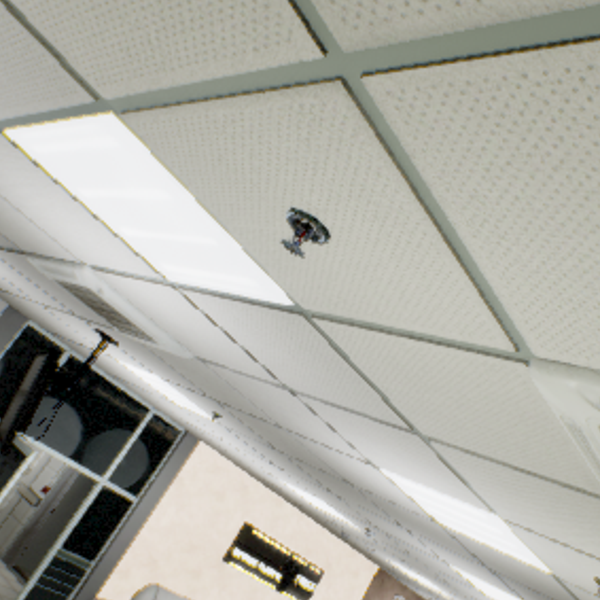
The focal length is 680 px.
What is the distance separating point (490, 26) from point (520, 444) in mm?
1830

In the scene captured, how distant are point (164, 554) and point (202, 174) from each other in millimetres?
9810

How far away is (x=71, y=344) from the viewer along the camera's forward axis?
8885 mm

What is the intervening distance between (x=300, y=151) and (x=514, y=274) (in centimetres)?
58

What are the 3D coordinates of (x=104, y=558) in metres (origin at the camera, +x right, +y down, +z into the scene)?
(-2.84, 3.84, 9.97)

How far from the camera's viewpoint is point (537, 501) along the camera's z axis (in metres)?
3.02

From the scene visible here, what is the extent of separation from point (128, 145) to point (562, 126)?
148 centimetres

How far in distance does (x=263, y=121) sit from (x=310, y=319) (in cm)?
118

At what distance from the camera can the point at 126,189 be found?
8.47 feet

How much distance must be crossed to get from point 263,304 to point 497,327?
126 centimetres

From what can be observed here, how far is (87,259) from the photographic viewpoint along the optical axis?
13.0ft

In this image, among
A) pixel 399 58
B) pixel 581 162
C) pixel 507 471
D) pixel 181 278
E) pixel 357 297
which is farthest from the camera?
pixel 181 278

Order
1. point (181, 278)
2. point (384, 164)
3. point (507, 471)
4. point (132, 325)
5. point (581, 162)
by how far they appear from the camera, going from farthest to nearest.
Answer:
point (132, 325) > point (181, 278) > point (507, 471) > point (384, 164) > point (581, 162)

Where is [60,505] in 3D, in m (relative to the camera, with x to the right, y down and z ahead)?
(-4.17, 3.65, 12.01)

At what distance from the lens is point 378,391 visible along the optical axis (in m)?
3.00

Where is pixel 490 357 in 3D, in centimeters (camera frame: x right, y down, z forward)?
(58, 18, 199)

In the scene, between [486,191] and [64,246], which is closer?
[486,191]

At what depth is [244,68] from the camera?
149 cm

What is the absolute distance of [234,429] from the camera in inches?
280

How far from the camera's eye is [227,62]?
1.51 meters

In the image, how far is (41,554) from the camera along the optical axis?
1185 cm

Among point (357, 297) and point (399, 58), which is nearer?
point (399, 58)

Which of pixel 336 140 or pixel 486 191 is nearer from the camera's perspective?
pixel 486 191
